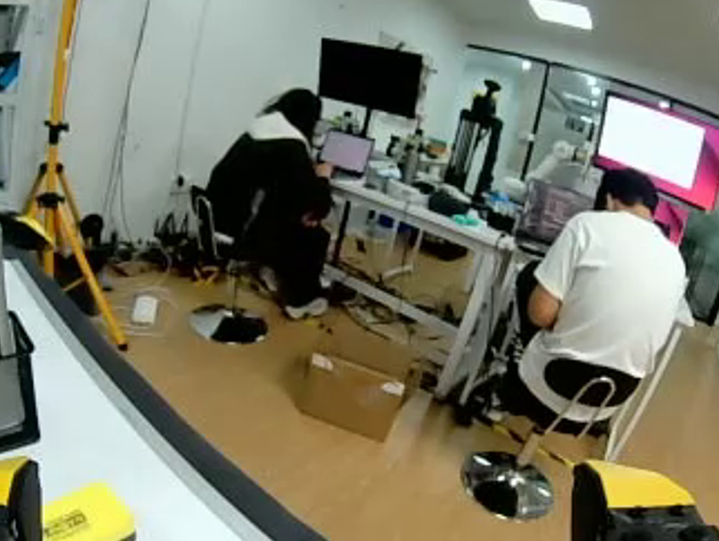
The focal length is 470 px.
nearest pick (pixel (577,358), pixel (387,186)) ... pixel (577,358)
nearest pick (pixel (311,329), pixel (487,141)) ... pixel (311,329)
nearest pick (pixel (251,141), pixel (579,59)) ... pixel (251,141)
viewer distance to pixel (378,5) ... 387 cm
